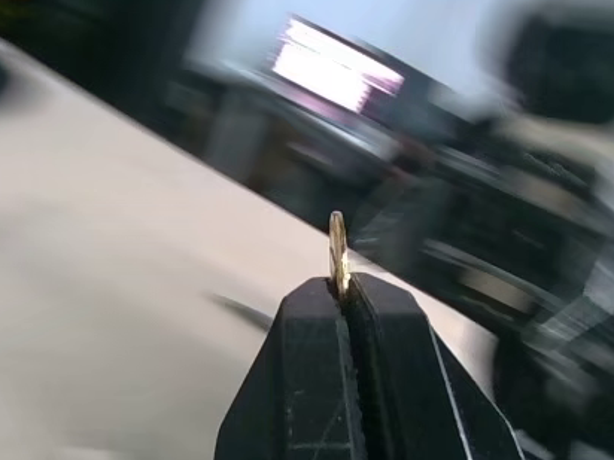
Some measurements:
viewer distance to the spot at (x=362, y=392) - 6.7 cm
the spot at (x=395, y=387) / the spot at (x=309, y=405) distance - 1.0 cm
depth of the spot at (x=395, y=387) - 6.4 cm
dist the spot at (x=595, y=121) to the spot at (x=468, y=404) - 12.9 cm
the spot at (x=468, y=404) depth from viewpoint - 6.5 cm
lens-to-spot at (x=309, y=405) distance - 6.3 cm
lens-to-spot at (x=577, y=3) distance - 18.5 cm
